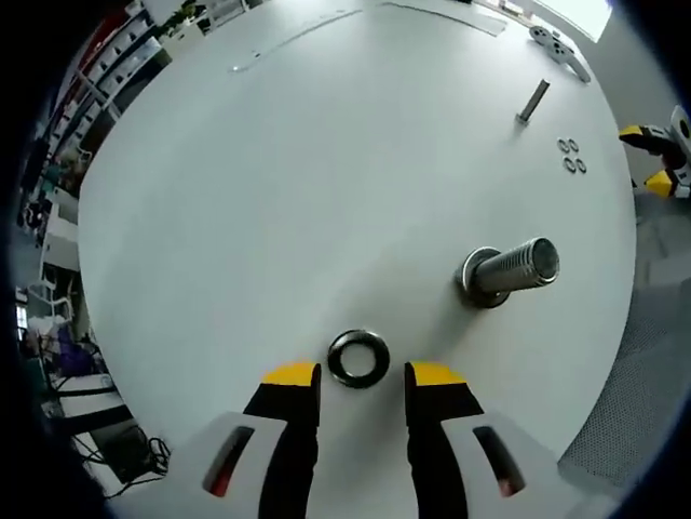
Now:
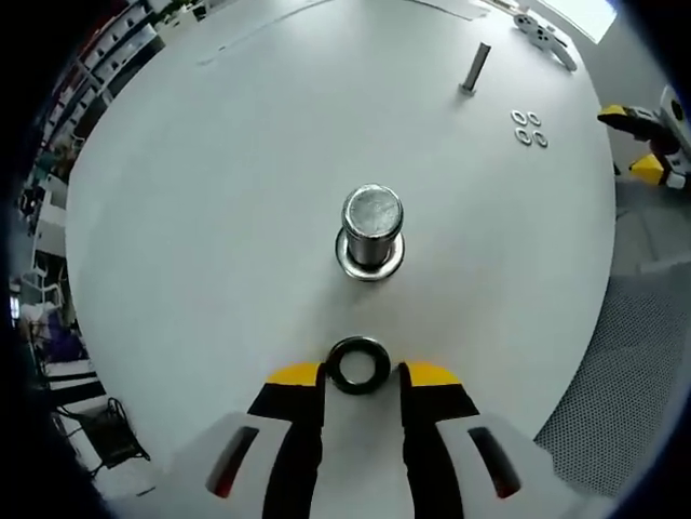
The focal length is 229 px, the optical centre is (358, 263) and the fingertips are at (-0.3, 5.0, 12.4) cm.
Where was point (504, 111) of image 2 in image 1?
[552, 140]
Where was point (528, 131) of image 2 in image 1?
[571, 158]
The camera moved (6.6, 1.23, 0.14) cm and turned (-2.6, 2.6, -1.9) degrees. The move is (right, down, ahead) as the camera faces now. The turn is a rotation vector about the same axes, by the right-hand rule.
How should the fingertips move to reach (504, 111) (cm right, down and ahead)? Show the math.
Match in image 1: (552, 140)
Lens distortion: too large to triangulate
Depth ≈ 15.2 cm
Right of the camera ≈ 14.2 cm
Down from the camera ≈ -14.7 cm
Offset = (right, down, depth) - fingertips = (14.2, -14.7, 15.2) - (-0.3, 5.0, 12.4) = (14.5, -19.7, 2.8) cm
Is that point where the fingertips would close? no
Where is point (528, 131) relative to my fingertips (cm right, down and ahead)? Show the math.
Match in image 1: (571, 158)
Lens distortion: too large to triangulate
Depth ≈ 14.8 cm
Right of the camera ≈ 16.5 cm
Down from the camera ≈ -12.8 cm
Offset = (right, down, depth) - fingertips = (16.5, -12.8, 14.8) - (-0.3, 5.0, 12.4) = (16.8, -17.8, 2.4) cm
Is that point where the fingertips would close? no
